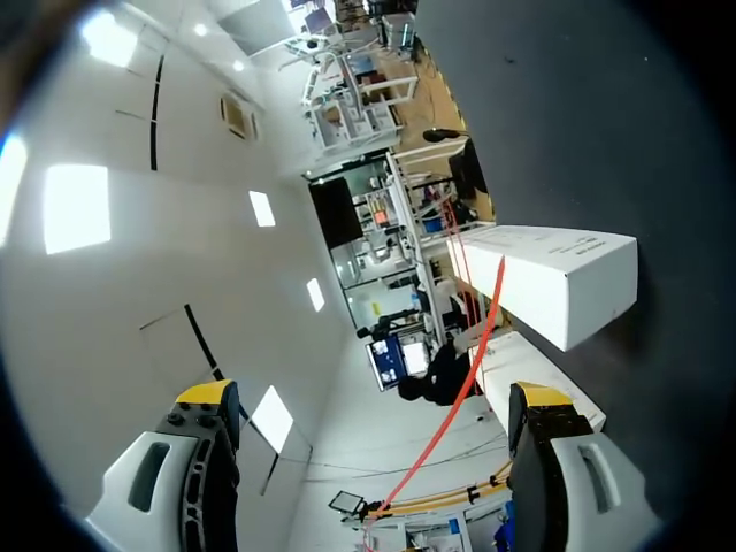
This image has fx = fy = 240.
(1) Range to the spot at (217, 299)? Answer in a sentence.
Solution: From where the picture was taken, the spot at (217, 299) is about 79.2 inches away.
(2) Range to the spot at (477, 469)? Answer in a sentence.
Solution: From where the picture was taken, the spot at (477, 469) is about 66.8 inches away.
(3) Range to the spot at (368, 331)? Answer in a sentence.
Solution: From where the picture was taken, the spot at (368, 331) is about 142.7 inches away.
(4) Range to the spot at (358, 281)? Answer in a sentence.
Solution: From where the picture was taken, the spot at (358, 281) is about 241.0 inches away.
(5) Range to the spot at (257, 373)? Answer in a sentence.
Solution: From where the picture was taken, the spot at (257, 373) is about 89.5 inches away.
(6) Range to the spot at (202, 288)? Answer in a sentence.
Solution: From where the picture was taken, the spot at (202, 288) is about 72.1 inches away.
